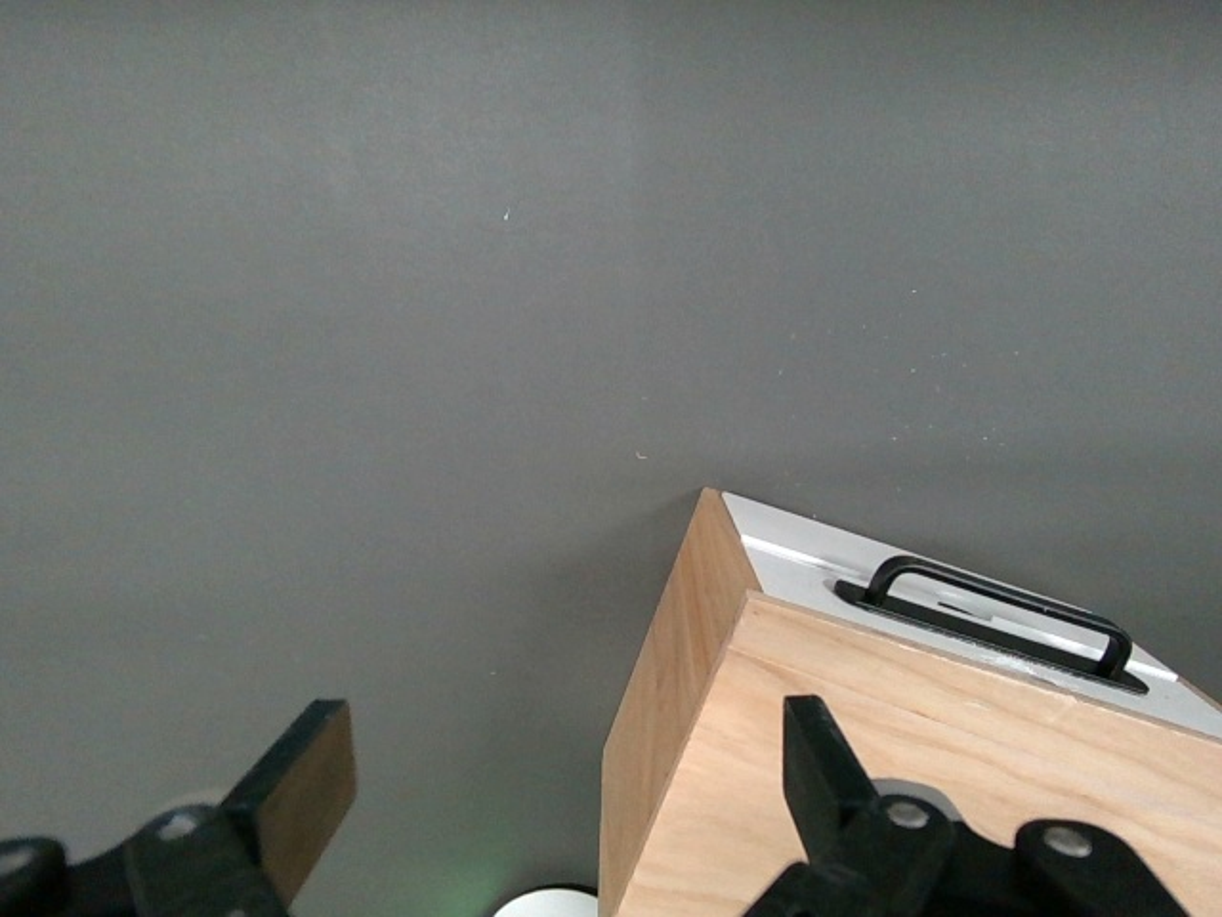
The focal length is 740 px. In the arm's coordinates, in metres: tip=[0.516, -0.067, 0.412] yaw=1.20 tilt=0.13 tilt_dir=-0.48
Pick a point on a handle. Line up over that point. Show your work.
Handle: at (1016, 598)
Going straight down, the gripper lands at: (611, 428)
Gap right in the image ≈ 0.238 m
Gap up in the image ≈ -0.077 m
Image right, in the arm's axes = (cos(yaw), sin(yaw)) = (cos(1.20), sin(1.20)) = (0.362, 0.932)
Image up, in the arm's axes = (-sin(yaw), cos(yaw)) = (-0.932, 0.362)
Move = gap right × image right + gap up × image up = 0.238 × (0.362, 0.932) + (-0.077) × (-0.932, 0.362) = (0.158, 0.194) m
New position = tip + move = (0.516, -0.067) + (0.158, 0.194) = (0.674, 0.127) m
Length of the move = √(0.158² + 0.194²) = 0.250 m
Already lined up (within 0.02 m)? 0.250 ≥ 0.02, so no
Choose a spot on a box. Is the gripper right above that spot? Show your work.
Box: at (898, 767)
Going straight down, the gripper lands at: (611, 428)
Gap right in the image ≈ 0.158 m
Gap up in the image ≈ -0.156 m
Image right, in the arm's axes = (cos(yaw), sin(yaw)) = (cos(1.20), sin(1.20)) = (0.362, 0.932)
Image up, in the arm's axes = (-sin(yaw), cos(yaw)) = (-0.932, 0.362)
Move = gap right × image right + gap up × image up = 0.158 × (0.362, 0.932) + (-0.156) × (-0.932, 0.362) = (0.203, 0.091) m
New position = tip + move = (0.516, -0.067) + (0.203, 0.091) = (0.719, 0.024) m
Length of the move = √(0.203² + 0.091²) = 0.222 m
Lined up (within 0.02 m)? 0.222 ≥ 0.02, so no
